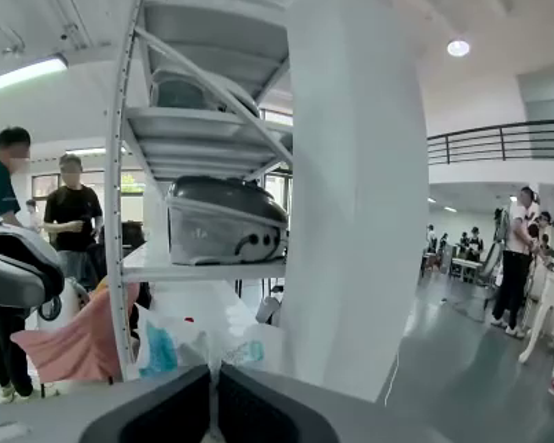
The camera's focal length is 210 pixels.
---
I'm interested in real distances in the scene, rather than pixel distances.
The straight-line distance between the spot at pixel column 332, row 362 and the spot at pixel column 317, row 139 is 486 mm.
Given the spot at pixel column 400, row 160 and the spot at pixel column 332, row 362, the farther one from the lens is the spot at pixel column 332, row 362.
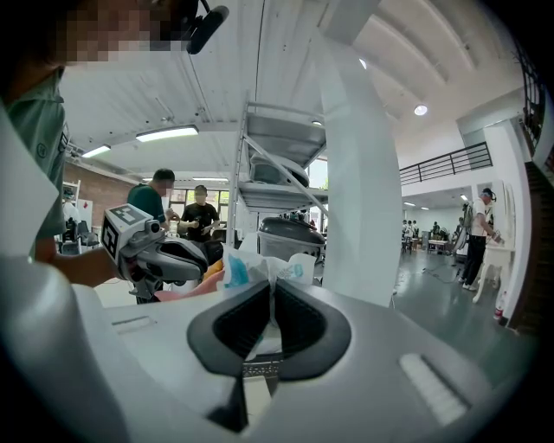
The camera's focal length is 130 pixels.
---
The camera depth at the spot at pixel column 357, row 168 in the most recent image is 418 mm.
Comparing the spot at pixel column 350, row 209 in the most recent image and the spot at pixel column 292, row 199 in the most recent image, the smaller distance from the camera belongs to the spot at pixel column 350, row 209 in the most recent image.
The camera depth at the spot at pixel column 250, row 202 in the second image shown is 1168 mm.
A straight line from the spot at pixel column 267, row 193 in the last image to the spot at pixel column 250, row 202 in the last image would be 437 mm long.
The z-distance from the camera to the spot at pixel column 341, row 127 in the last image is 479 mm.
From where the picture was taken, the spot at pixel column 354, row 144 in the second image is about 419 mm away.
